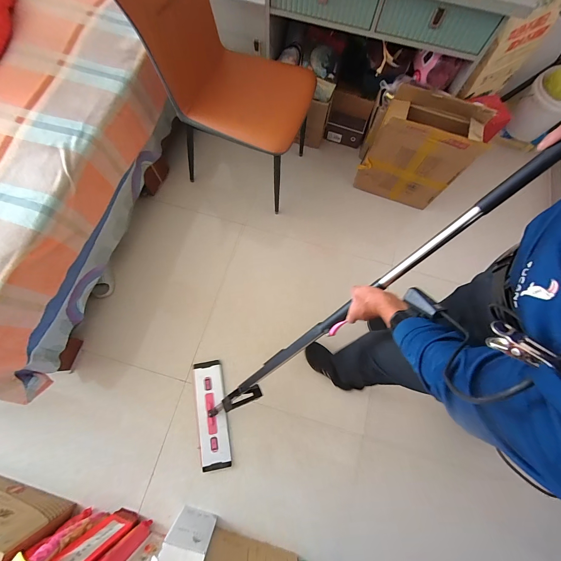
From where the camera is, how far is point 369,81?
129.0cm

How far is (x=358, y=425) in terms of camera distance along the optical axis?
114.2cm

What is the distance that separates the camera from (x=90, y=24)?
1.13m

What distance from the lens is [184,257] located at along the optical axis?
1520 millimetres

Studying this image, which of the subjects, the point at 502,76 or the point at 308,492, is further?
the point at 502,76

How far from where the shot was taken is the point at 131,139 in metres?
1.12

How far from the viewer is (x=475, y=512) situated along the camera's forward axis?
46.57 inches

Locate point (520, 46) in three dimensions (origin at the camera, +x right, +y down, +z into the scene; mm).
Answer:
(1050, -1024, 1174)

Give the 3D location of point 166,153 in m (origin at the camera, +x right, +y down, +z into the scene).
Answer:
(-0.590, -0.658, 1.389)

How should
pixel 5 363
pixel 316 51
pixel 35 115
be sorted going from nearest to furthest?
pixel 5 363 → pixel 35 115 → pixel 316 51

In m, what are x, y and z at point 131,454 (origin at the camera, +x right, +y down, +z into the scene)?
(-0.675, 0.786, 1.214)

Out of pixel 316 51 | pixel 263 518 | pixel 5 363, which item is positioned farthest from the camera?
pixel 316 51

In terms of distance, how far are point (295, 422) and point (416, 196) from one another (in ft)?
4.12

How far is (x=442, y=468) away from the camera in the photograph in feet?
3.79

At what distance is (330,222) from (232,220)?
0.53 metres

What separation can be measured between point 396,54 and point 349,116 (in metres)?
0.36

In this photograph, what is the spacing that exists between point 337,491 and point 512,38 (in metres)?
2.04

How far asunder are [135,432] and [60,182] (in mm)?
1092

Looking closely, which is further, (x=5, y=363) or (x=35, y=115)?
(x=35, y=115)

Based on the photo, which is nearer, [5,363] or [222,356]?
[5,363]

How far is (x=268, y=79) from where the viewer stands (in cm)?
114.9

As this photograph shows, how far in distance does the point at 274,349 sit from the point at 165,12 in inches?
50.11

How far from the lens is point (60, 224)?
91.6 cm
